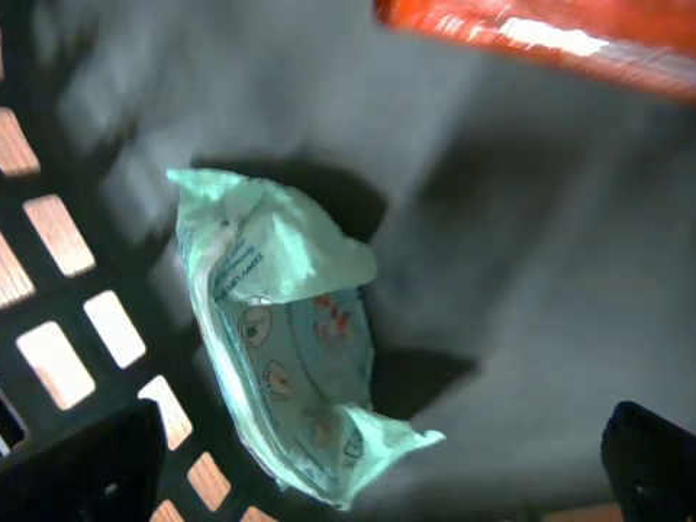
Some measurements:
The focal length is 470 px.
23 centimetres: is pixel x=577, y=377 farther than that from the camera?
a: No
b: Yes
a: No
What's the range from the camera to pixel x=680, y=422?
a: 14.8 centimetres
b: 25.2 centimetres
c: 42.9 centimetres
a: 14.8 centimetres
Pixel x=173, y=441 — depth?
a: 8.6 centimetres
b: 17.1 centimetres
b: 17.1 centimetres
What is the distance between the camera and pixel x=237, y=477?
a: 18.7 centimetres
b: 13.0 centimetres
a: 18.7 centimetres
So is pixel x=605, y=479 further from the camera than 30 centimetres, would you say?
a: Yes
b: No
b: No
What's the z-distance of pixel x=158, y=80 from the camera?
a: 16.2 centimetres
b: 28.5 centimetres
a: 16.2 centimetres
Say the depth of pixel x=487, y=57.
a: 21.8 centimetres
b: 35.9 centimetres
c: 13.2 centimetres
c: 13.2 centimetres
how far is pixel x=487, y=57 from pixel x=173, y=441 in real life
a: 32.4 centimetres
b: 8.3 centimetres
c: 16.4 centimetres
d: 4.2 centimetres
c: 16.4 centimetres
